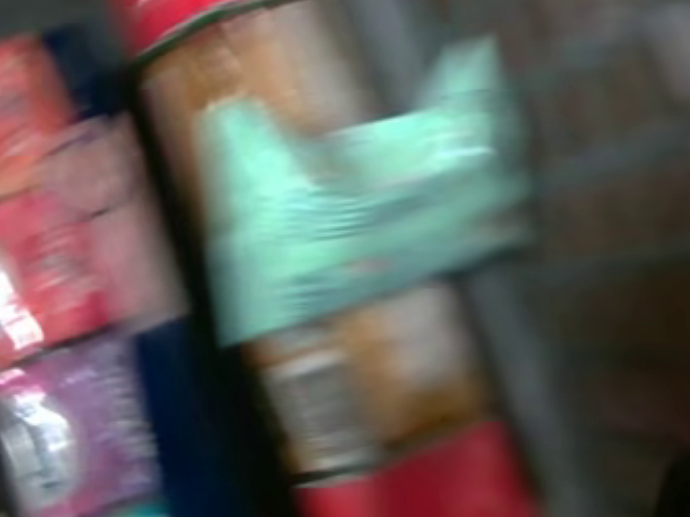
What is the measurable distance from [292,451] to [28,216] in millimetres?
127

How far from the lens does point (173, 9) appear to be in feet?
0.825

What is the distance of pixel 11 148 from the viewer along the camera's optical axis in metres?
0.220

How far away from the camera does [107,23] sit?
0.877 ft

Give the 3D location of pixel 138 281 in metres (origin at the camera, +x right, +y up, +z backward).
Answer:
(-0.070, -0.008, -0.225)

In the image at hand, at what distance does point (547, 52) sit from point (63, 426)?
0.199 meters

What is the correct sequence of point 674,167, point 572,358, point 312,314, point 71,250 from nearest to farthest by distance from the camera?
point 674,167, point 71,250, point 312,314, point 572,358

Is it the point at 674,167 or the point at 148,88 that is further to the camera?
the point at 148,88

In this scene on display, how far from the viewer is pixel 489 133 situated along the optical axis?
9.54 inches

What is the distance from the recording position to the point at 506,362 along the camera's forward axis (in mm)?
284

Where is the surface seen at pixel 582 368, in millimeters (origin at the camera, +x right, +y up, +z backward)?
(91, -42, -265)

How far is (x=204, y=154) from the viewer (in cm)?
24.2

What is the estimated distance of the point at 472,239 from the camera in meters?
0.251

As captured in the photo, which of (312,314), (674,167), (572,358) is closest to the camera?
(674,167)

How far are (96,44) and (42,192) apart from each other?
0.249ft

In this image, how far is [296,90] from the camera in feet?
0.826

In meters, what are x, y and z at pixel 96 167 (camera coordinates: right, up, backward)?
(-0.086, 0.032, -0.227)

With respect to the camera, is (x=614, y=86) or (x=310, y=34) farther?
(x=310, y=34)

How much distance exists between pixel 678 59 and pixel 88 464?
0.211 meters

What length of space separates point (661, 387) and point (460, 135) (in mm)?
109

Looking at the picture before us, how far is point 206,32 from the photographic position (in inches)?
9.83

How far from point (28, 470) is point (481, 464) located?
16.8 centimetres

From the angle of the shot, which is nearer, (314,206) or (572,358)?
(314,206)
